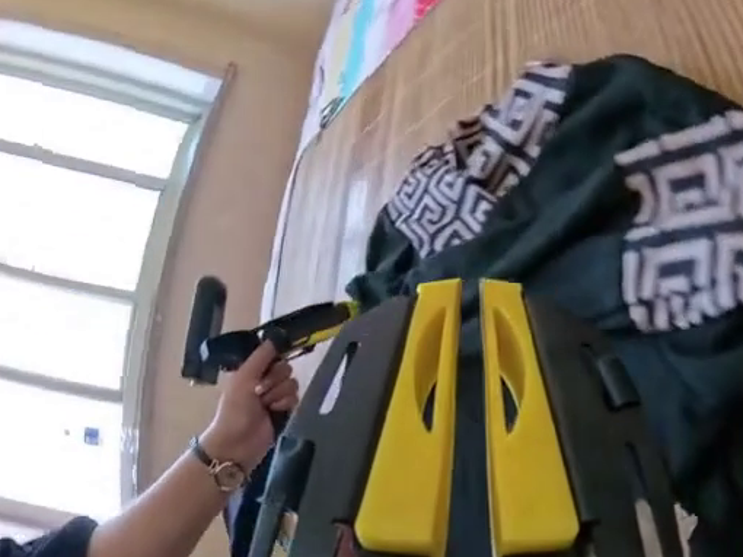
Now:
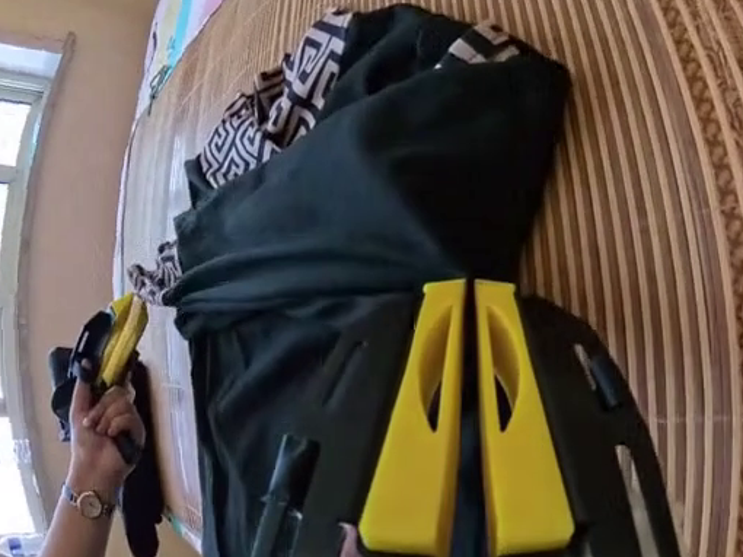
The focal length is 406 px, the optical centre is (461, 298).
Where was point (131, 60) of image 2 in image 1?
[293, 94]
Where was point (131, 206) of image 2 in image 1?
[295, 226]
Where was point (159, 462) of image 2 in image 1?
hidden
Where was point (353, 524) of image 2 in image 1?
on the gripper
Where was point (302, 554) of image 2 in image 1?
on the gripper
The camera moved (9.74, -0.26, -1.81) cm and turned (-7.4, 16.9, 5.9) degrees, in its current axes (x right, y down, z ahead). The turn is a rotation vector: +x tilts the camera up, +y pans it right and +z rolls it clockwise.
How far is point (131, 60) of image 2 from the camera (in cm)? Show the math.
Same point in image 1: (293, 94)
Lens distortion: too large to triangulate
Depth by eye ≈ 105.4 cm
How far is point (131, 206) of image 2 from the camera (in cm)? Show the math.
Same point in image 1: (295, 226)
Lens distortion: too large to triangulate
Depth by eye ≈ 69.8 cm
